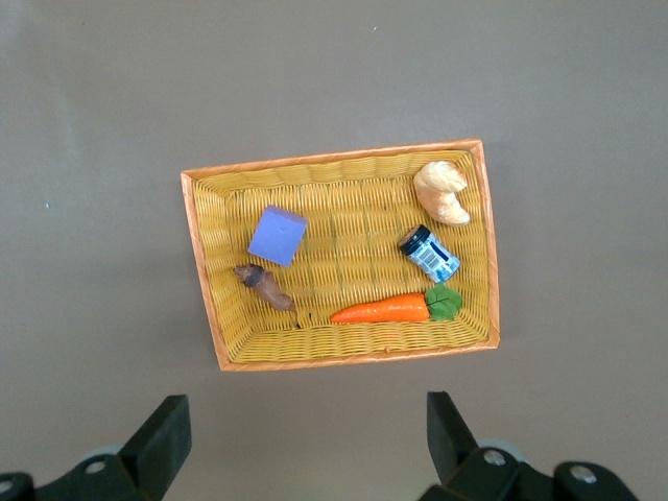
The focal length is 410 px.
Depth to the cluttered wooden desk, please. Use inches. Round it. not in the image
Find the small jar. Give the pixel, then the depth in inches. (430, 254), 22 inches
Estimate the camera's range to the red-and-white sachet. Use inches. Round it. not in the image
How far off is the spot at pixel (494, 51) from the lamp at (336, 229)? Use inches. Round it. not in view
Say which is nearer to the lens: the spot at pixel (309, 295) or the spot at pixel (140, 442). spot at pixel (140, 442)
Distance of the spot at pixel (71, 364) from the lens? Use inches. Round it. 25
